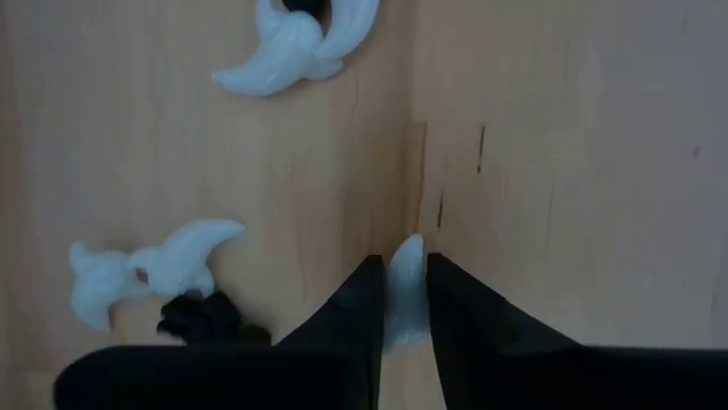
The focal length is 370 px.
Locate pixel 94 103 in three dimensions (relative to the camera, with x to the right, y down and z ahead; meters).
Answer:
(-0.085, -0.032, 0.116)

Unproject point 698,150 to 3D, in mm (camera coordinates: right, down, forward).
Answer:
(97, -16, 106)

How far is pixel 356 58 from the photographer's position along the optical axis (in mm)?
109

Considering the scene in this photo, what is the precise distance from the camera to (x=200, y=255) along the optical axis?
11.6cm

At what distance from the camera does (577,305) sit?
0.115 meters

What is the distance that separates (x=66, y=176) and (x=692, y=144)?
19.3cm

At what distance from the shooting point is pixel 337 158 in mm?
114

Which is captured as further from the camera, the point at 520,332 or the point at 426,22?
the point at 426,22

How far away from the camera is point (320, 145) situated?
4.47 inches

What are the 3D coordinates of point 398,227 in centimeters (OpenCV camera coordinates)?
(1.1, 0.7, 11.6)

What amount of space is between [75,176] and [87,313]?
45 mm

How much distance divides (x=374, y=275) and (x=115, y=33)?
0.106 meters

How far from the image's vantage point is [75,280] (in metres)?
0.122

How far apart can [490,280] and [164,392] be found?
100 millimetres

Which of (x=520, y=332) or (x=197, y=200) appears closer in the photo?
(x=520, y=332)

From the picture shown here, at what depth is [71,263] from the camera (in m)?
0.123

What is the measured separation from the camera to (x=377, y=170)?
0.114 m

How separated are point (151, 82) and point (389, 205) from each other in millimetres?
82

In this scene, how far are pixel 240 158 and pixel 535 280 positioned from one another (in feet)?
0.327

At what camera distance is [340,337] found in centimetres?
6.1

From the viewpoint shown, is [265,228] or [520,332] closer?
[520,332]
